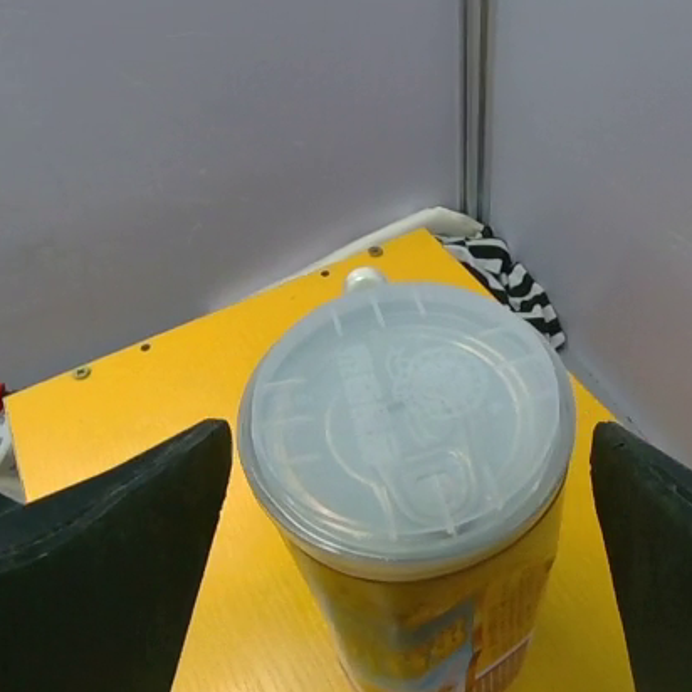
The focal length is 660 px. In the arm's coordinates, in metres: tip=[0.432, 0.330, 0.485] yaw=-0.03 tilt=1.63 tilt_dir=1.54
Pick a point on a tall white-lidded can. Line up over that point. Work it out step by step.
Tall white-lidded can: at (405, 508)
Going straight down, the gripper lands at: (408, 437)
Gap right in the image ≈ 0.001 m
Gap up in the image ≈ -0.031 m
Image right, in the arm's axes = (cos(yaw), sin(yaw)) = (cos(-0.03), sin(-0.03)) = (1.000, -0.030)
Image up, in the arm's axes = (-sin(yaw), cos(yaw)) = (0.030, 1.000)
Move = gap right × image right + gap up × image up = 0.001 × (1.000, -0.030) + (-0.031) × (0.030, 1.000) = (0.000, -0.031) m
New position = tip + move = (0.432, 0.330) + (0.000, -0.031) = (0.432, 0.299) m
Distance to move = √(0.000² + (-0.031)²) = 0.031 m
Lined up to begin with (within 0.02 m)? 0.031 ≥ 0.02, so no
